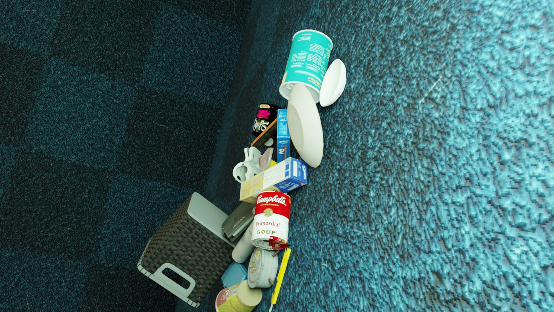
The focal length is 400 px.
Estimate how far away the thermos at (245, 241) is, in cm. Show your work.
Opposite edges: (254, 223), (232, 257)
True size across the line of sight ≈ 11.9 cm
Apparent size = √((254 − 232)² + (257 − 223)²) = 40 px
Distance from the camera = focal length × true size ÷ apparent size = 400 × 11.9 ÷ 40 = 119.0 cm
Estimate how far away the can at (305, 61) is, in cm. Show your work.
Opposite edges: (304, 29), (287, 99)
True size across the line of sight ≈ 17.1 cm
Apparent size = √((304 − 287)² + (99 − 29)²) = 72 px
Distance from the camera = focal length × true size ÷ apparent size = 400 × 17.1 ÷ 72 = 95.0 cm
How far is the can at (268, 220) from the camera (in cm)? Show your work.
Opposite edges: (273, 190), (268, 249)
True size across the line of sight ≈ 14.1 cm
Apparent size = √((273 − 268)² + (249 − 190)²) = 59 px
Distance from the camera = focal length × true size ÷ apparent size = 400 × 14.1 ÷ 59 = 95.6 cm
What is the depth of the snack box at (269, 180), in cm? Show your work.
Opposite edges: (240, 194), (306, 167)
True size across the line of sight ≈ 17.7 cm
Apparent size = √((306 − 240)² + (194 − 167)²) = 71 px
Distance from the camera = focal length × true size ÷ apparent size = 400 × 17.7 ÷ 71 = 99.7 cm
